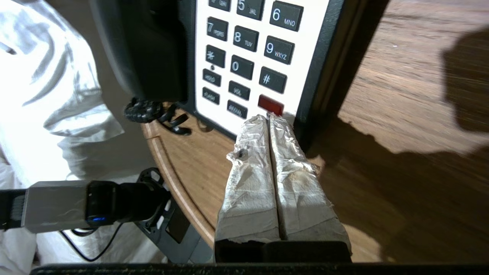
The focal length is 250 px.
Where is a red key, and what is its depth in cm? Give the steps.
Location: (270, 104)
Opposite edges: (258, 99), (283, 111)
Size in the image = √((283 - 258)² + (111 - 99)²) = 28 px
True size ≈ 1.6 cm
Distance = focal length · true size / size in the image = 250 · 1.6 / 28 = 14.3 cm
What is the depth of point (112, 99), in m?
0.536
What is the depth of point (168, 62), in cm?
15.9
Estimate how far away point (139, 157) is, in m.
0.649
